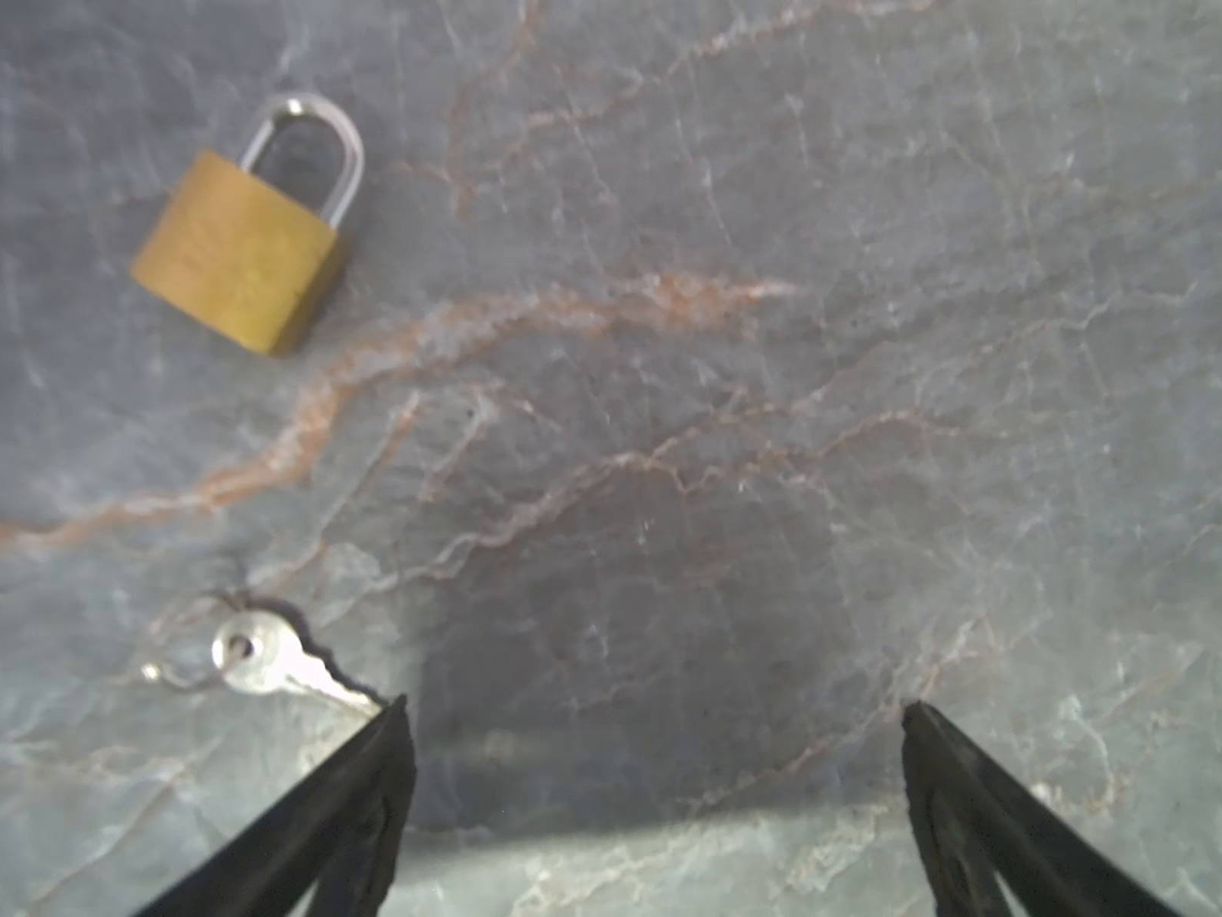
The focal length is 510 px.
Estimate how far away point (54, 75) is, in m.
0.092
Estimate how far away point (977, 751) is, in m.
0.080
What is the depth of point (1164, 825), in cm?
12.3
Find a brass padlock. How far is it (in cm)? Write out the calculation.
Pixel: (240, 256)
Edges: (203, 323), (331, 102)
Apparent span = sqrt((331 - 203)^2 + (323 - 102)^2) = 255 px
True span: about 4.3 cm
Depth = focal length * true span / apparent span = 510 * 4.3 / 255 = 8.6 cm
